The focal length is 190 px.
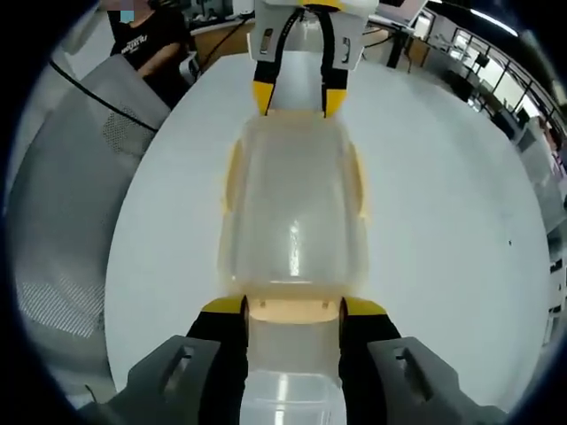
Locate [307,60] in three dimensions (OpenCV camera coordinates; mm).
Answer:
(39, -348, 314)

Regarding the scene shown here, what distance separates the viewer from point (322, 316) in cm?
10.8

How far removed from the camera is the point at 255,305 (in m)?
0.106

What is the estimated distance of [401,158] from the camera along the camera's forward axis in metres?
0.192

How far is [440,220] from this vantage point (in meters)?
0.160

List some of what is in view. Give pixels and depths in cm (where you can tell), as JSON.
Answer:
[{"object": "yellow end latch", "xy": [292, 312], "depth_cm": 10.7}, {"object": "container", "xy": [292, 221], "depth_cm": 13.5}, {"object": "dark shirt", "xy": [146, 40]}]

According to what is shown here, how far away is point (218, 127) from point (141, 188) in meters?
0.124

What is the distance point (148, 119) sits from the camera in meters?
0.210

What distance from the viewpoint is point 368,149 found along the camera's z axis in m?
0.194

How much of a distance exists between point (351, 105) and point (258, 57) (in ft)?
0.534

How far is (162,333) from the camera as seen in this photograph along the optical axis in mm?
113

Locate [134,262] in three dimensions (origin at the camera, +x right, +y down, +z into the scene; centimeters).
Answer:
(-16.0, 4.8, 13.8)

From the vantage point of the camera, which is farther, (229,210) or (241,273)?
(229,210)

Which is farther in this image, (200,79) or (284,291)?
(200,79)

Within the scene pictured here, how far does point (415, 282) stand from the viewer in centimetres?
13.5

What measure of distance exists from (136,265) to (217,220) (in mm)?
103

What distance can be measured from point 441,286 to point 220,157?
0.269m

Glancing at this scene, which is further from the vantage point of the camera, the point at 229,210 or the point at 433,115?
the point at 433,115
